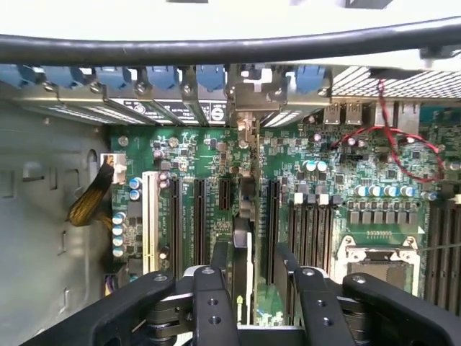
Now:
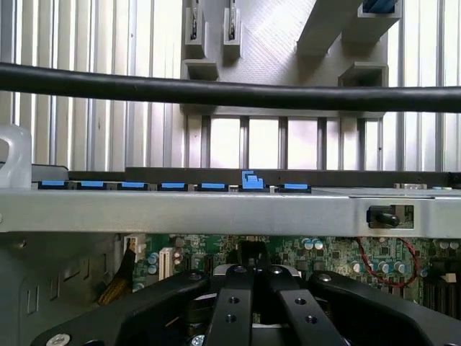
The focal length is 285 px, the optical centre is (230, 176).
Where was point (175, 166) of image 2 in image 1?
hidden
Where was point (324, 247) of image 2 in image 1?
[327, 170]
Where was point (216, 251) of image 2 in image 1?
[207, 175]
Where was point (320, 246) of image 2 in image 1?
[324, 167]
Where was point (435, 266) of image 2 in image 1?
[443, 190]
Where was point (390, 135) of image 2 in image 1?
hidden
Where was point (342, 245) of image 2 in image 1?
[346, 168]
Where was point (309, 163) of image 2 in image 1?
hidden
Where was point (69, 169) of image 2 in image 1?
hidden
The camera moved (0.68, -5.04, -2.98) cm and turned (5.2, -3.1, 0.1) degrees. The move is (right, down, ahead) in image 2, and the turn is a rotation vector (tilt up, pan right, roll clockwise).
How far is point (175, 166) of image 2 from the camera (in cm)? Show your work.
Match in image 1: hidden, so can't triangulate
Depth by eye ≈ 28.7 cm
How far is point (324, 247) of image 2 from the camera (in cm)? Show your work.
Match in image 1: (327, 170)
Lens distortion: small
Without the rotation = (327, 170) rotated by (-5.2, 3.1, -0.1) degrees = (345, 196)
Shift in y = 196 - 247 = -51 px
Pixels from centre = 196 - 176 = 20 px
Depth = (focal length × move down - pixels from centre × move ahead) / shift = (285 × (-5.04) - 20 × (-2.98)) / (-51) = (-1436.4 - (-59.6)) / (-51) = -1376.8 / (-51) = 27.0 cm
